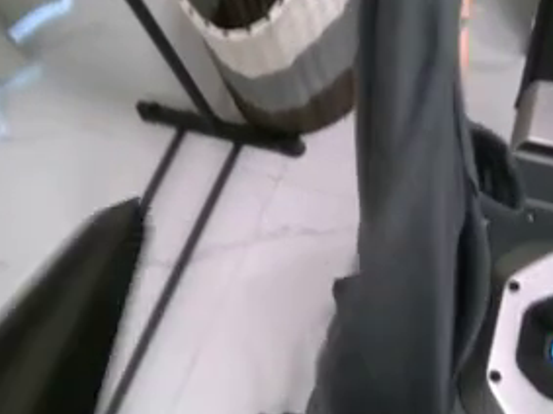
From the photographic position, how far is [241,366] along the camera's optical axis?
3.809ft

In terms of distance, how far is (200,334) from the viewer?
120.8 cm

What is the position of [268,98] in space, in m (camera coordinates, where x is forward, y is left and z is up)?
(1.137, 0.011, 0.190)

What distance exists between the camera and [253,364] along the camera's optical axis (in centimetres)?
115.8

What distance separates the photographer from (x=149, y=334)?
4.039ft

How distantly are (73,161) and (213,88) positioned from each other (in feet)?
1.187

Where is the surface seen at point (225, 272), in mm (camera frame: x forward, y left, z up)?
(1253, 96, -131)

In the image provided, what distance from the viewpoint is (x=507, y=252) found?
42.0 centimetres

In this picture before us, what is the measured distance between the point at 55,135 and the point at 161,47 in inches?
20.41

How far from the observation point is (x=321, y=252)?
1.218 m

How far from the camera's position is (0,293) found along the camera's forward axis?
136.9cm

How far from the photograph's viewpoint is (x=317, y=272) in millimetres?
1203

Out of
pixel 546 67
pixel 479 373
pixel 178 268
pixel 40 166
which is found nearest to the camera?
pixel 479 373

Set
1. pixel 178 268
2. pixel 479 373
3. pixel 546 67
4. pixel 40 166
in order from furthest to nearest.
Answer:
pixel 40 166
pixel 178 268
pixel 546 67
pixel 479 373

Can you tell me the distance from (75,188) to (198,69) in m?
0.379

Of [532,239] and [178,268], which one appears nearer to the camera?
[532,239]

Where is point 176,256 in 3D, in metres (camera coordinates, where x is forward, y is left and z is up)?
(1.294, 0.197, -0.103)

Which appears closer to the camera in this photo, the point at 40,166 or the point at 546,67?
the point at 546,67

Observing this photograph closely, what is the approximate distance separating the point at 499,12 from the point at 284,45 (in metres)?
0.594

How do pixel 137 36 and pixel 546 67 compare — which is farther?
pixel 137 36

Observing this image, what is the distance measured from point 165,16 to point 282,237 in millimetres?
635

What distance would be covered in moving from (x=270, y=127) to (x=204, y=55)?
26.9 cm

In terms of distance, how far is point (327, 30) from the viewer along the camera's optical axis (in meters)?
1.047
